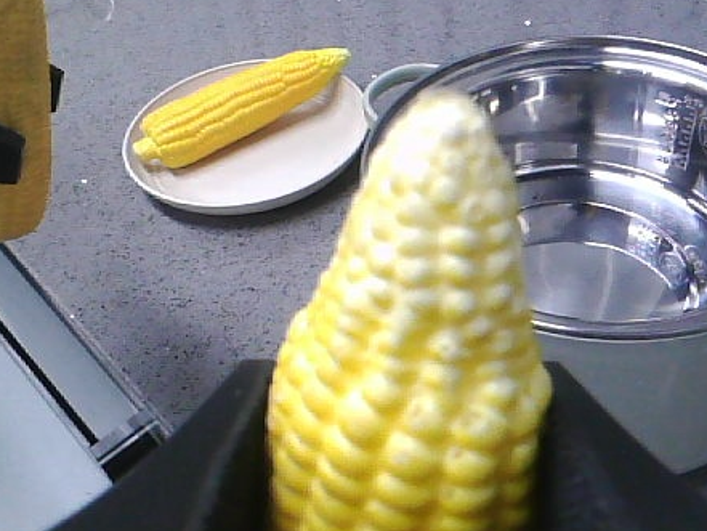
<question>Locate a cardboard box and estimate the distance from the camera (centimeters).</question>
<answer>I can't tell, because I don't see any cardboard box.</answer>
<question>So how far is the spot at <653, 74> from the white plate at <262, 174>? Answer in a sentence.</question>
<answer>As the crow flies, the spot at <653, 74> to the white plate at <262, 174> is 31.0cm.</answer>
